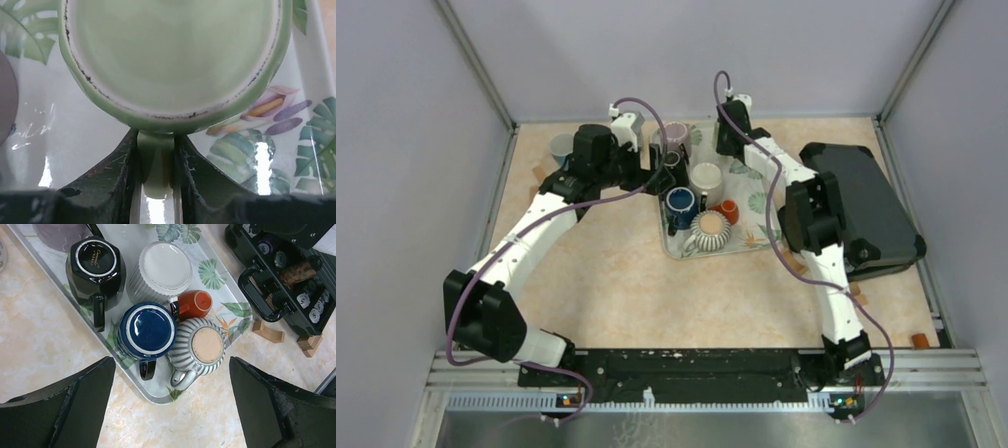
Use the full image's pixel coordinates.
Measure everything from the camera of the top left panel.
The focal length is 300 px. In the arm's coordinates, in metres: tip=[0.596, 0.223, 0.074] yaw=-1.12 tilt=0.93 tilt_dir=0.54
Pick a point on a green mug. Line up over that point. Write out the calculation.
Green mug: pixel (177, 19)
Spot straight below the gripper: (158, 133)
Error right in the image ≈ 0.013 m
Error up in the image ≈ 0.039 m
Image right, in the arm's axes = (cos(yaw), sin(yaw)) = (cos(-1.12), sin(-1.12)) = (0.436, -0.900)
Image up, in the arm's axes = (-sin(yaw), cos(yaw)) = (0.900, 0.436)
Move = error right × image right + error up × image up = 0.013 × (0.436, -0.900) + 0.039 × (0.900, 0.436) = (0.041, 0.005) m
Target = tip + move = (0.596, 0.223) + (0.041, 0.005) = (0.637, 0.228) m
Distance to move = √(0.041² + 0.005²) = 0.041 m
Lined up before the move (within 0.02 m)? 0.041 ≥ 0.02, so no
